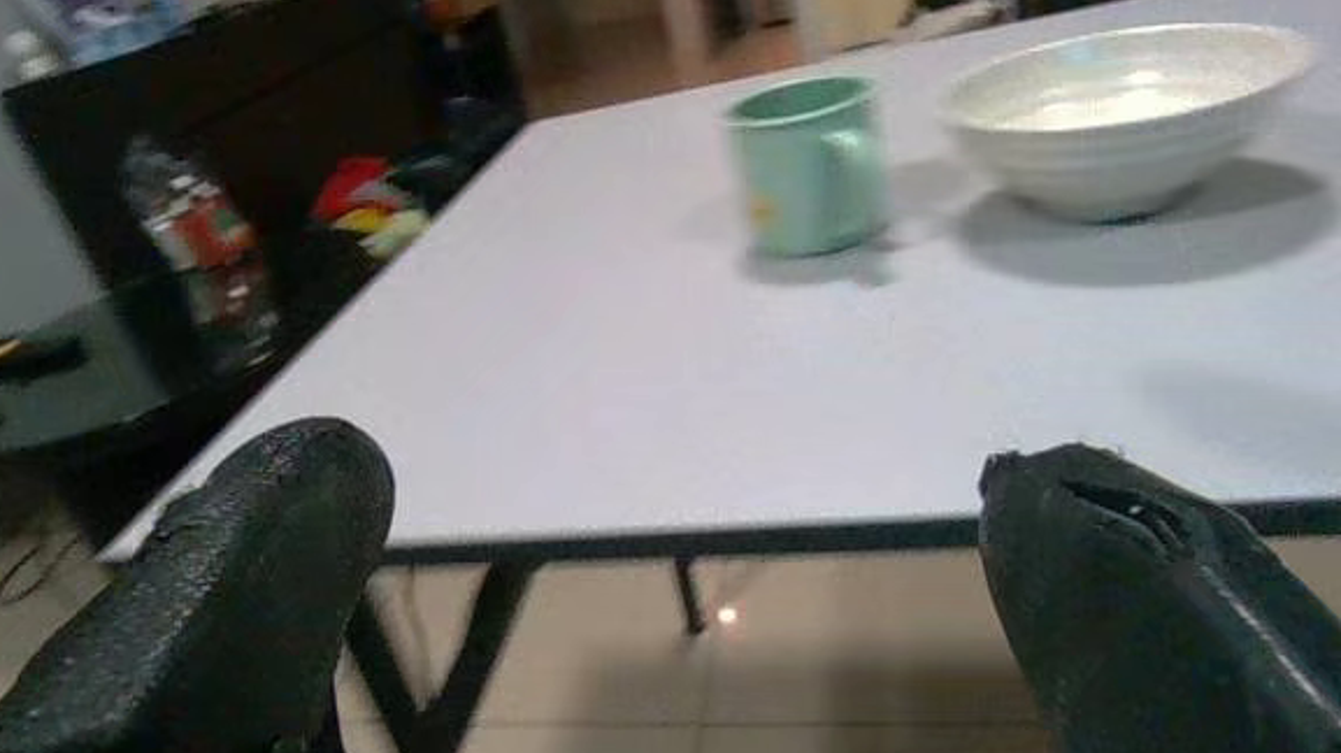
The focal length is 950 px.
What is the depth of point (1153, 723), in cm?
7.1
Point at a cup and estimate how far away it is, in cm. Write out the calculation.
Location: (807, 140)
Edge pixels: (743, 174), (879, 159)
Span in pixels = sqrt((879 - 743)**2 + (174 - 159)**2) = 137 px
Actual span ~ 7.3 cm
Distance from the camera = focal length * actual span / span in pixels = 950 * 7.3 / 137 = 50.6 cm
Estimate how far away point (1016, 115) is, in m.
0.537
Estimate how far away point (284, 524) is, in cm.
7.7
